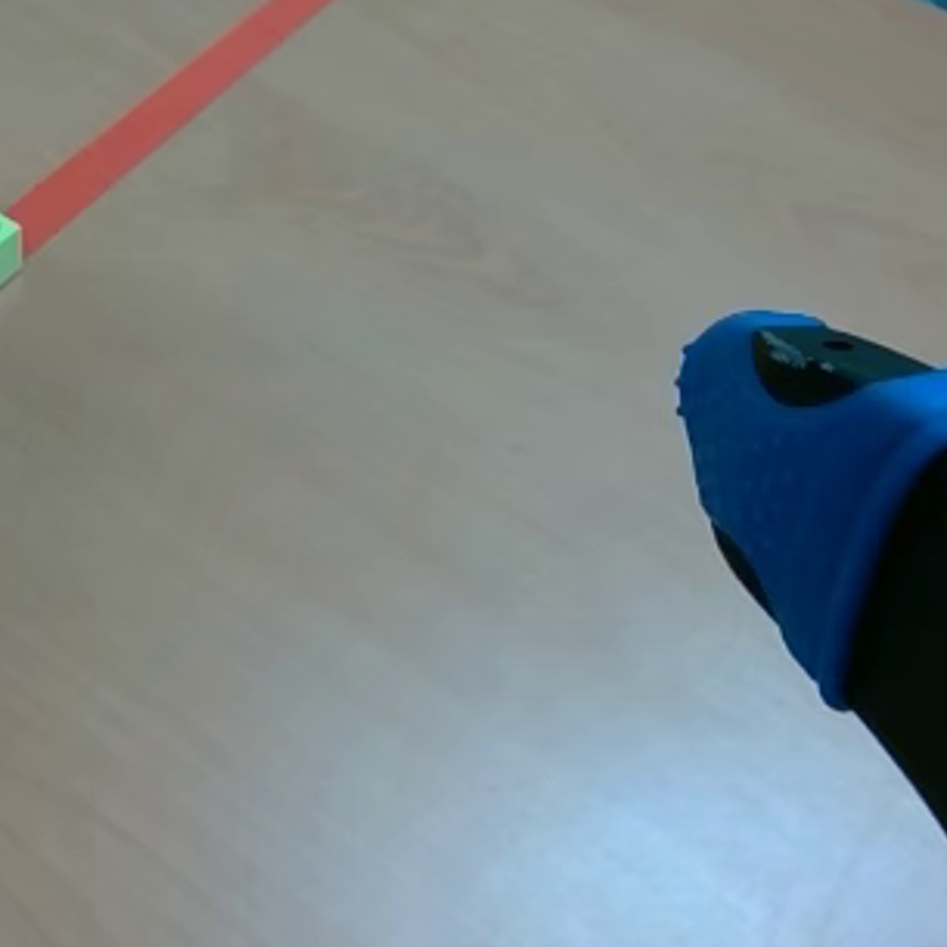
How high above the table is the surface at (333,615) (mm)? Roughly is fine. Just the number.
0
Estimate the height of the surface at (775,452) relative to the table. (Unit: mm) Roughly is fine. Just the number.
229
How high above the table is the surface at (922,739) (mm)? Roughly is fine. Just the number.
227
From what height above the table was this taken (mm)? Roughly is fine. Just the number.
307
